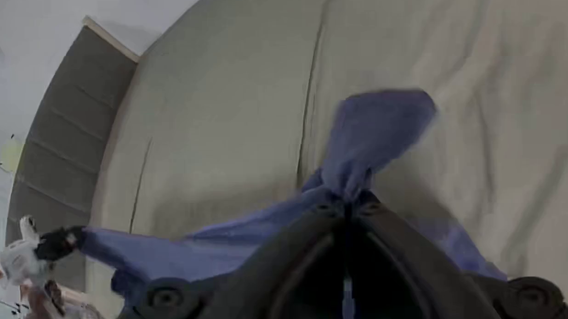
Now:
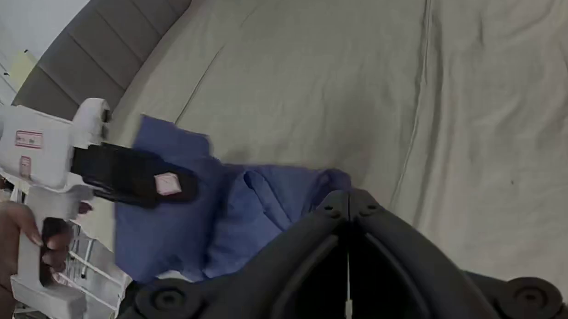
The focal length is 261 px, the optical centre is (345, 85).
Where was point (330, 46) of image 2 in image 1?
[224, 140]
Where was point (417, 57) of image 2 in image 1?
[295, 157]
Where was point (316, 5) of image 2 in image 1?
[217, 79]
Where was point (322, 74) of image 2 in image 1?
[218, 178]
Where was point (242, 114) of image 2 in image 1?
[170, 220]
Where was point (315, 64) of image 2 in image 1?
[213, 164]
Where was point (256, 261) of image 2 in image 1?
on the gripper
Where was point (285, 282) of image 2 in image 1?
on the gripper
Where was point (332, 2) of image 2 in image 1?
[229, 72]
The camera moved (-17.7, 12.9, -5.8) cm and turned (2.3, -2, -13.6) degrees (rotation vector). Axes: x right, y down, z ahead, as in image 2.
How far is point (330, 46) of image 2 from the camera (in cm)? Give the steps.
Match in image 1: (224, 140)
Lens distortion: too large to triangulate
Estimated depth ≈ 45.7 cm
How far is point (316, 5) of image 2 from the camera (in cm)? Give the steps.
Match in image 1: (217, 79)
Lens distortion: too large to triangulate
Estimated depth ≈ 57.4 cm
